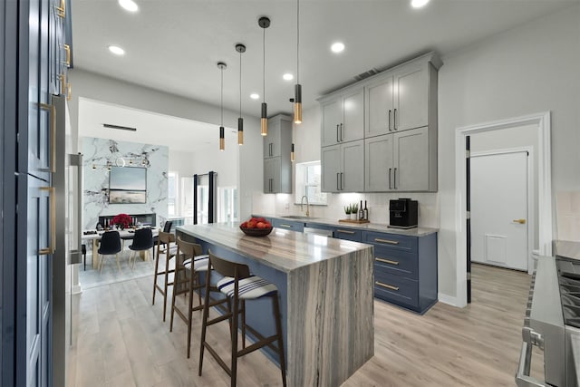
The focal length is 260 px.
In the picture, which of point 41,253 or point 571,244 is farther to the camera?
point 571,244

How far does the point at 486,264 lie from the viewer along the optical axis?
491 cm

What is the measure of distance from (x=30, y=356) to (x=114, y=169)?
299 inches

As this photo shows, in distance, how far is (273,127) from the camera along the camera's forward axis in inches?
218

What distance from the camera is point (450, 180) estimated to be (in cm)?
319

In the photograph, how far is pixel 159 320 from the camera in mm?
2846

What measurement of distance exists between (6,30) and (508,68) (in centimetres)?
382

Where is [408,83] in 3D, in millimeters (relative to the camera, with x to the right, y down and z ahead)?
(1512, -1402, 3309)

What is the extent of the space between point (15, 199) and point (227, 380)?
6.18 feet

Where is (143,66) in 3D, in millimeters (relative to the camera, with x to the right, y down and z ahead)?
(-1935, -1677, 3422)

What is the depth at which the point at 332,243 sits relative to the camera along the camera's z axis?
7.49 ft

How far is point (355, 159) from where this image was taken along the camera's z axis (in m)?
3.97

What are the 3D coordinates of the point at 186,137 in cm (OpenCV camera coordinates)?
(-278, -150, 693)

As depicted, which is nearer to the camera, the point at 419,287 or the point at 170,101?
the point at 419,287

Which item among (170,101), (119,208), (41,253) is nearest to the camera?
(41,253)

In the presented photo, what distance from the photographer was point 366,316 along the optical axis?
212 centimetres

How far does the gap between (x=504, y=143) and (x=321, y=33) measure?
416 centimetres

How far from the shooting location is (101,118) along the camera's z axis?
5293 mm

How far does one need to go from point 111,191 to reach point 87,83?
4259 mm

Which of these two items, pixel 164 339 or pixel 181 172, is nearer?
pixel 164 339

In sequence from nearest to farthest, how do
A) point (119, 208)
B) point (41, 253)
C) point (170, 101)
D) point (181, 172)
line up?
1. point (41, 253)
2. point (170, 101)
3. point (119, 208)
4. point (181, 172)

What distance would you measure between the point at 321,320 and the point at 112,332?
7.31ft

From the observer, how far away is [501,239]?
15.5ft
